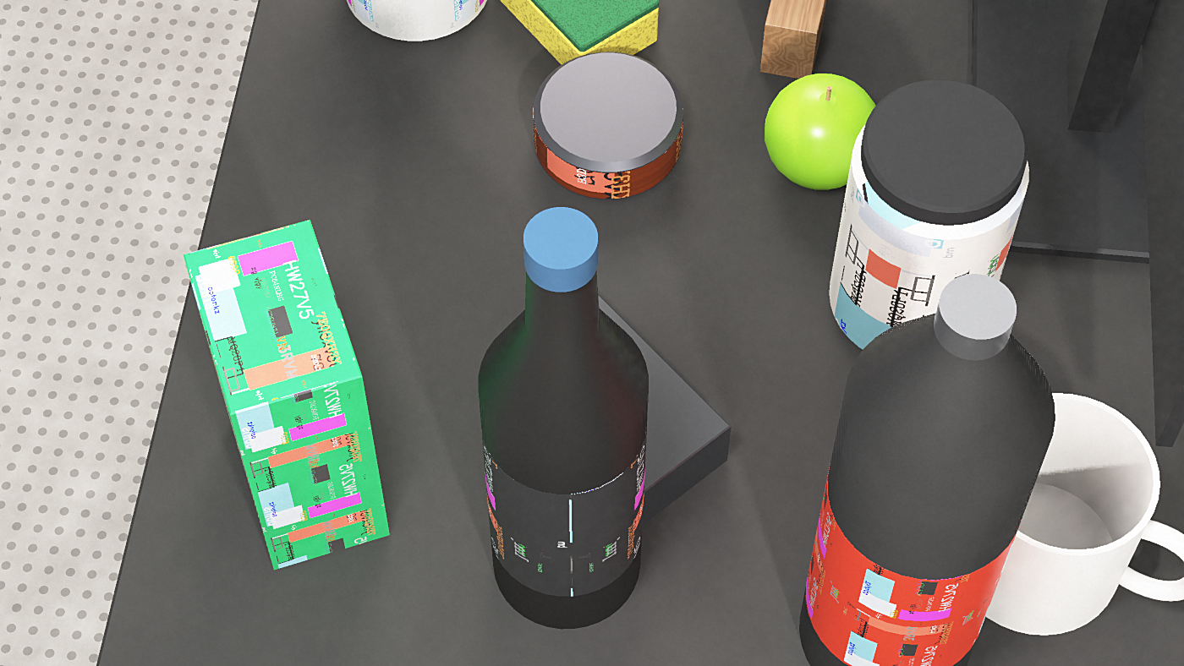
* **the jar at (925, 203) observed depth:** 1.1 m
* **the bottle at (926, 484) vs the point at (92, 616) nearer:** the bottle at (926, 484)
* **true distance the mug at (1084, 511) to the bottle at (926, 484):** 0.3 m
* **the block at (792, 37) depth estimate:** 1.3 m
* **depth to the mug at (1084, 511):** 1.2 m
* **lens-to-point at (1093, 517) distance:** 1.2 m
